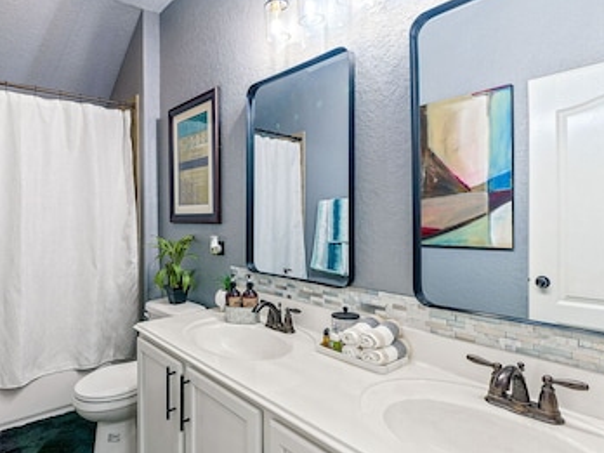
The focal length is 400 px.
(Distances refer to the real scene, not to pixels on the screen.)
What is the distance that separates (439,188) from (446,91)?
28 centimetres

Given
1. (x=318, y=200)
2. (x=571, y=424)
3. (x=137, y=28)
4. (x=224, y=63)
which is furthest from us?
(x=137, y=28)

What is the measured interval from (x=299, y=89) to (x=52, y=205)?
1.58 meters

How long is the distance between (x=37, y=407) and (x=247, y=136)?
76.6 inches

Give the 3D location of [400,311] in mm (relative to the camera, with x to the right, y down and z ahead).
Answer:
(282, 263, 1322)

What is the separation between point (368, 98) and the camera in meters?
1.38

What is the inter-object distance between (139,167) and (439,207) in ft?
6.27

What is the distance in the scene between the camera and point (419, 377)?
1158 millimetres

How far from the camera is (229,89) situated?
1894 mm

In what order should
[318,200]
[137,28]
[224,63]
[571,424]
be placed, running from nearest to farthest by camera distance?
[571,424]
[318,200]
[224,63]
[137,28]

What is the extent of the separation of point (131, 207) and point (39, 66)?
1.18 m

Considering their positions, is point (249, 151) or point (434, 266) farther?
point (249, 151)

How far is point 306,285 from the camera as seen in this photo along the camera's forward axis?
1.60 m

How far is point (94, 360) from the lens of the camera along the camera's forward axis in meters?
2.27

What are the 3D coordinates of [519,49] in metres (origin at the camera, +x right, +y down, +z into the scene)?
(0.53, -0.45, 1.10)

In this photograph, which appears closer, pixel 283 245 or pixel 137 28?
pixel 283 245

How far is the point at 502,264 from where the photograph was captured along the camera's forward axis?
1.14 metres

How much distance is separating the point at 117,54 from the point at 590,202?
2723 mm

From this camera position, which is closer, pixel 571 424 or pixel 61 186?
pixel 571 424

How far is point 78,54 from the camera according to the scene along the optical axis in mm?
2427

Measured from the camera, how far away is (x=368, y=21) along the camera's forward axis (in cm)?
137

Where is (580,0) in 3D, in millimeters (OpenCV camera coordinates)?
(607, -515, 1006)

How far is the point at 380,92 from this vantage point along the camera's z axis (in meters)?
1.35
